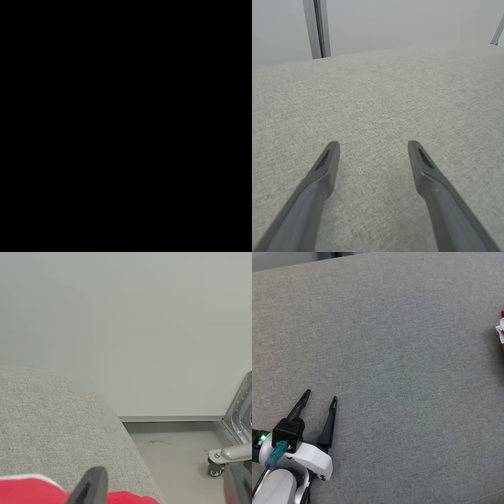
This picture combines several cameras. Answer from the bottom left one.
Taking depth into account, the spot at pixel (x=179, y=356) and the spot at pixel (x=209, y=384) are 5.0 inches apart.
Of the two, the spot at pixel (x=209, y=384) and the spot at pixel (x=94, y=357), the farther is the spot at pixel (x=209, y=384).
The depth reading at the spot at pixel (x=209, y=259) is 26.0 inches.
